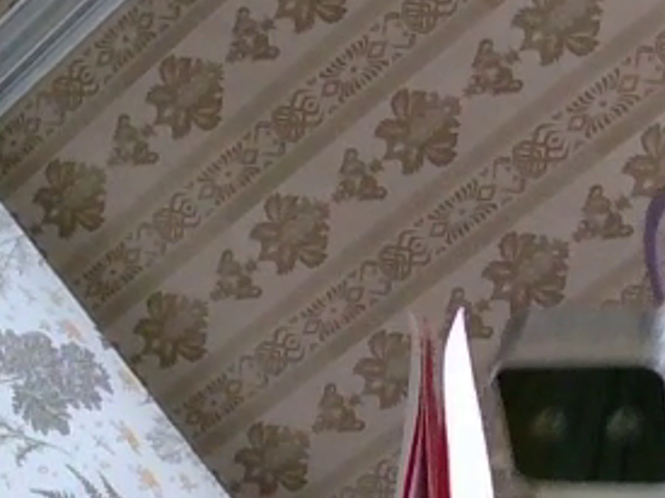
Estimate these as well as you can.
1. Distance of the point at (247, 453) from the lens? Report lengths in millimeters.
Its depth is about 811 mm.
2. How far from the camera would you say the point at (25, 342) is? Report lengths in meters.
About 0.670 m.
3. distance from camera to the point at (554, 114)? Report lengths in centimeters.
Close to 72.5 cm.
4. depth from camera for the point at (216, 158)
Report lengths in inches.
Looks like 31.1 in.
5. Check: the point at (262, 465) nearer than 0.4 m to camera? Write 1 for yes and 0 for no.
0
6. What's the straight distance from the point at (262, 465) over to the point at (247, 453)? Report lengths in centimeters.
Looks like 1.6 cm.
